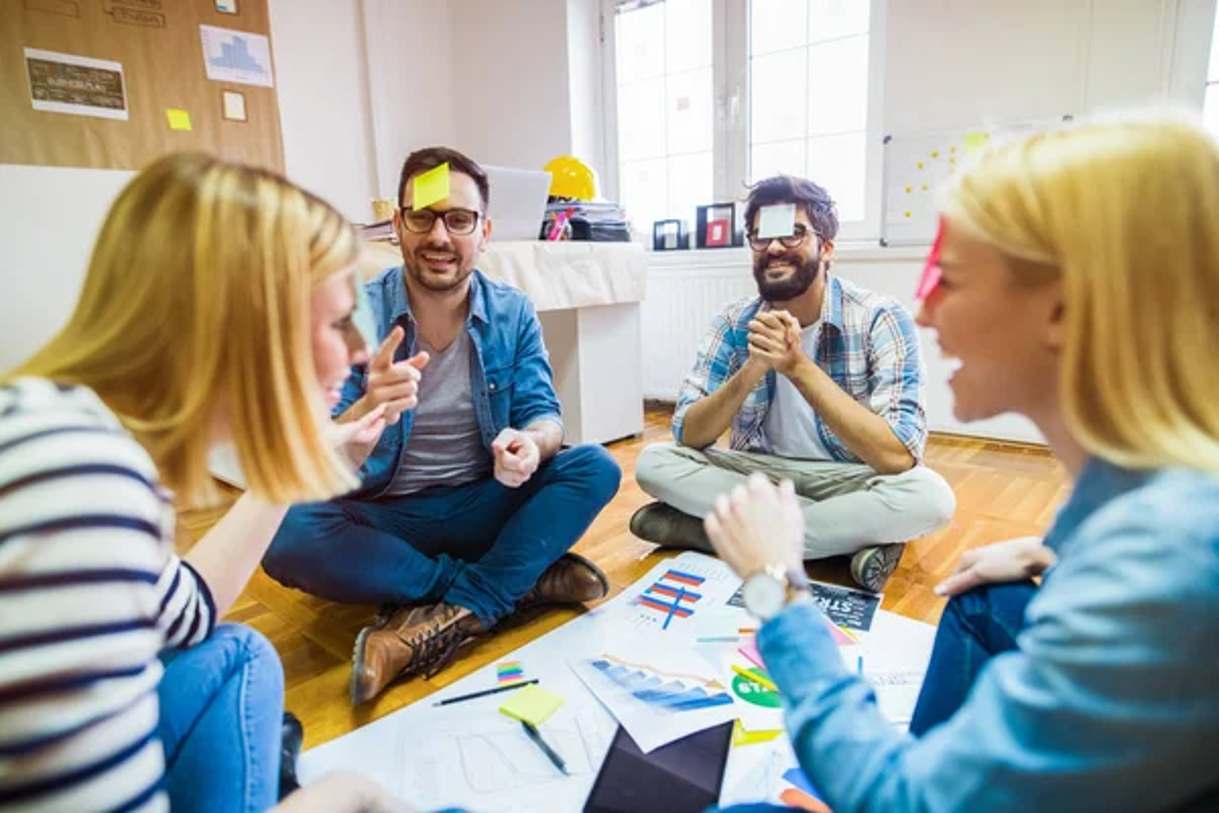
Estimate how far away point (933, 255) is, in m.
0.63
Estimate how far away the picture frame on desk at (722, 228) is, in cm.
333.2
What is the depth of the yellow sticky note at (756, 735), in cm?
101.8
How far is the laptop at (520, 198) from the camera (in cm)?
234.8
